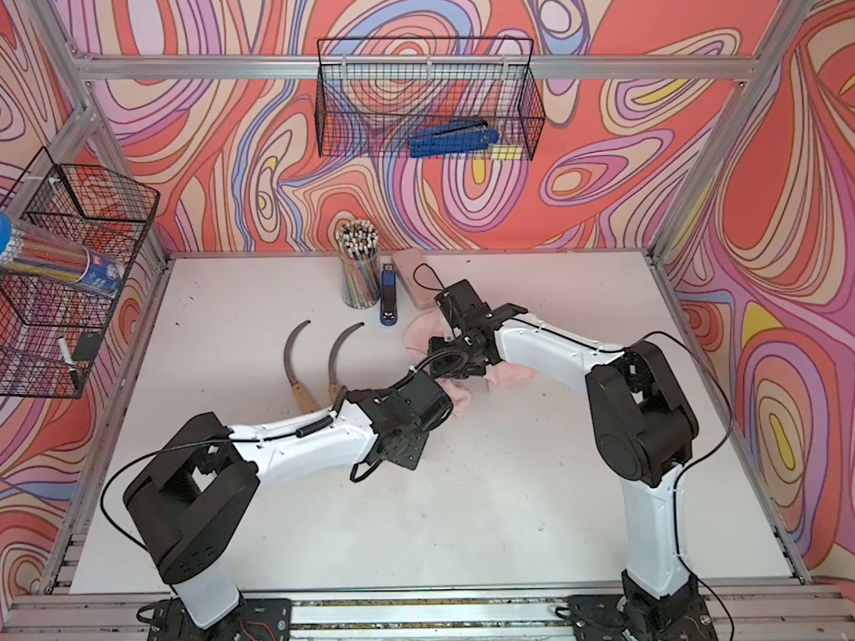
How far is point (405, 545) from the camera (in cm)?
82.3
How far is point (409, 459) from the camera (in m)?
0.787
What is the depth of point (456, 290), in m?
0.810
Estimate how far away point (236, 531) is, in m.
0.482
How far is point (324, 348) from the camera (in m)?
1.064
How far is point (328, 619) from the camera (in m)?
0.759
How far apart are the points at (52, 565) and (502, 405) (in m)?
0.807
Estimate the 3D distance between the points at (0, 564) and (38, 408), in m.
0.226
